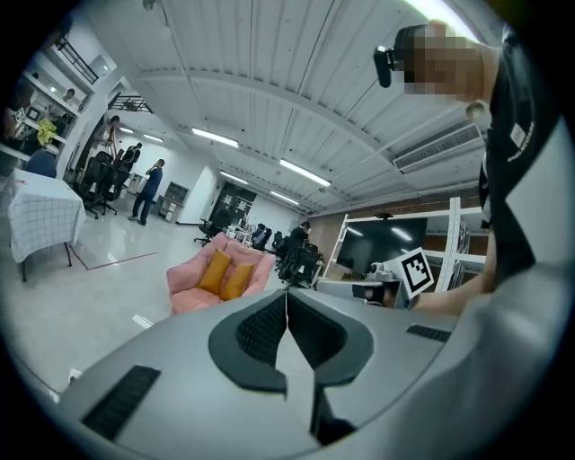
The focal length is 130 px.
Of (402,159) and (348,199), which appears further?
(348,199)

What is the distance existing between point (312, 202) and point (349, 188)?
1903 mm

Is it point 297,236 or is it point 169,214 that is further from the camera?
point 169,214

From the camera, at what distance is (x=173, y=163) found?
3.84 m

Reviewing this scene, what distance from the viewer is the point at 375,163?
209.0 cm

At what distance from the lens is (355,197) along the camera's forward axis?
3707 mm

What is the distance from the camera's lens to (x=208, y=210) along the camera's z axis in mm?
5051

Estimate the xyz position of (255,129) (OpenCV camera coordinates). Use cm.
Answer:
(-65.9, -203.4, 248.9)

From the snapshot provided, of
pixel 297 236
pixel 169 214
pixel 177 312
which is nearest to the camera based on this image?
pixel 177 312

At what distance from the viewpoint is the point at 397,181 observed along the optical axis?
2.19 metres

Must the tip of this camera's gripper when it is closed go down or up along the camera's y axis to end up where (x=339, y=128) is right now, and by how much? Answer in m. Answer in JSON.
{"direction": "up", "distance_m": 1.372}

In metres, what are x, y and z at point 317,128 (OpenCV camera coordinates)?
(0.510, -1.606, 1.943)

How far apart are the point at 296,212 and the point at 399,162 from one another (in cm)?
387.0

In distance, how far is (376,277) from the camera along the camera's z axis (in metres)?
0.19

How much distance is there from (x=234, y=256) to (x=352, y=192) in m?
3.53

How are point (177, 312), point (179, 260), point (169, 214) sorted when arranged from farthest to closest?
point (169, 214) > point (179, 260) > point (177, 312)

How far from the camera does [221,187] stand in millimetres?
5173

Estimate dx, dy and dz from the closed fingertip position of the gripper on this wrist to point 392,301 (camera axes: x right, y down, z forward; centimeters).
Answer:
(13.7, 5.1, 3.5)

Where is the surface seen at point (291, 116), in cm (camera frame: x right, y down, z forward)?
(7.8, -178.6, 186.1)

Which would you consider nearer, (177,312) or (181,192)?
(177,312)

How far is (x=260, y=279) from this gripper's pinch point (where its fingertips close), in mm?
1000

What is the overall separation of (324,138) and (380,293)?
259.4 centimetres

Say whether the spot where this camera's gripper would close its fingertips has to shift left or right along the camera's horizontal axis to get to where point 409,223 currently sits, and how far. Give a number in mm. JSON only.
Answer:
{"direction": "right", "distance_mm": 1357}

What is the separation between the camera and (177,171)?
3.93 m

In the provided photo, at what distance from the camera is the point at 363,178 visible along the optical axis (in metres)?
2.71

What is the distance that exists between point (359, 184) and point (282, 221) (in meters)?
2.97

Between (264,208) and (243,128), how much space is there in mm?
2905
